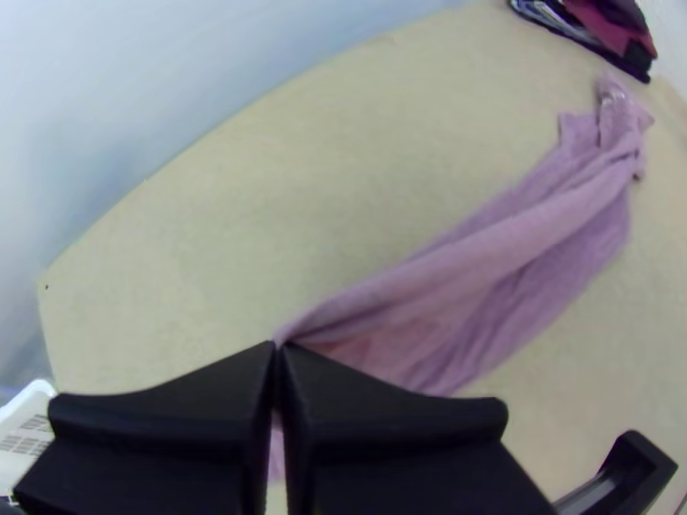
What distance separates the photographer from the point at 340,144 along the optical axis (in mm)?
327

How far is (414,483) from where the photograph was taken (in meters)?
0.036

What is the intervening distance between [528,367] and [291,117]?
345 millimetres

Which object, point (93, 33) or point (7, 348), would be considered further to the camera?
point (7, 348)

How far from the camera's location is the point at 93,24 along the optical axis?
198 millimetres

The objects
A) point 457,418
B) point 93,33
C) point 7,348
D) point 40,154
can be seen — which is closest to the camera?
point 457,418

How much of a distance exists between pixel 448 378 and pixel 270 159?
26.7 cm

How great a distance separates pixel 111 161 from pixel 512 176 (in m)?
0.468

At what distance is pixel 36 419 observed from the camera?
0.283 m

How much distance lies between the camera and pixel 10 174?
8.96 inches

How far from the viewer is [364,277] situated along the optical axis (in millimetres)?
270

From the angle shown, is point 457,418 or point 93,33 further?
point 93,33

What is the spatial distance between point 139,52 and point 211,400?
0.386 meters

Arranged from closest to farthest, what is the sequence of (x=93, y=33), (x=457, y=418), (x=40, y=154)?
(x=457, y=418) < (x=93, y=33) < (x=40, y=154)

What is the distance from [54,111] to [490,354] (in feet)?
1.611

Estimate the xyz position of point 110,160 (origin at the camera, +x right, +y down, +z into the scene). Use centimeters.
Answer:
(-29.2, -12.9, 33.1)

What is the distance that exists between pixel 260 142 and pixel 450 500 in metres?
0.362

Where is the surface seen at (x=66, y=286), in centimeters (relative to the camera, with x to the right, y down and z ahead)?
(-33.7, 3.6, 29.8)

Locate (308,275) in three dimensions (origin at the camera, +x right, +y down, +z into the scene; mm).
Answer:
(-29, 15, 275)

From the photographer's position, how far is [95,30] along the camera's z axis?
0.205m

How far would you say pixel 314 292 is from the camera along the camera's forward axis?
0.884ft

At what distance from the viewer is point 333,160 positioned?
0.319 meters
